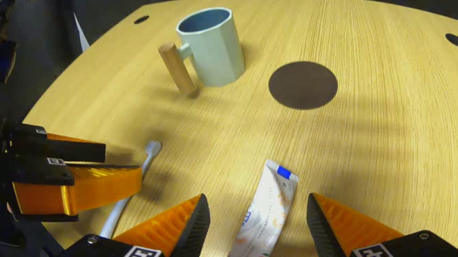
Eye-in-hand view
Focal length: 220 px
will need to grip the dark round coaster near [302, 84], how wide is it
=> approx. 9.7 centimetres
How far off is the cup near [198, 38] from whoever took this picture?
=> approx. 26.5 centimetres
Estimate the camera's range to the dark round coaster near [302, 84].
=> approx. 30.3 centimetres
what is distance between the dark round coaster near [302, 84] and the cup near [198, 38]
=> approx. 15.8 centimetres
